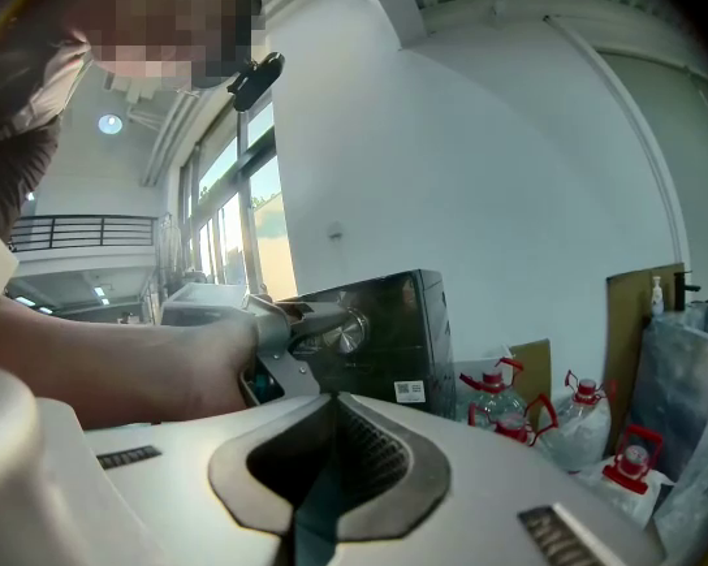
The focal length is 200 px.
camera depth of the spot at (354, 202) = 110.3 centimeters
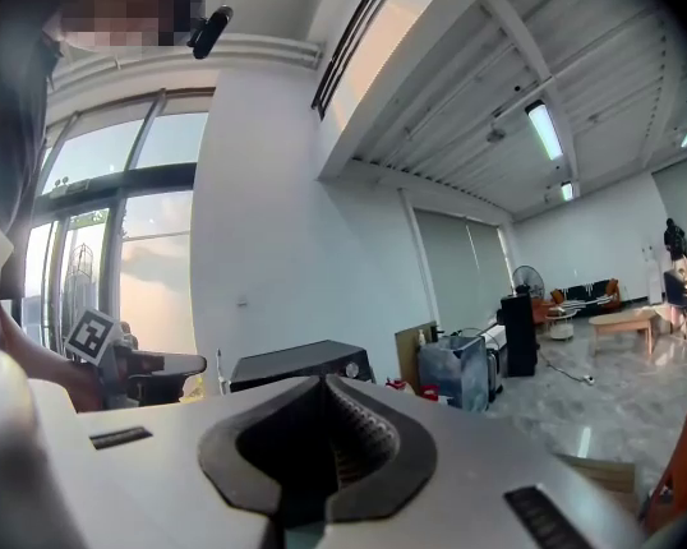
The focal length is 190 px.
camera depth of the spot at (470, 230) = 354.2 centimeters
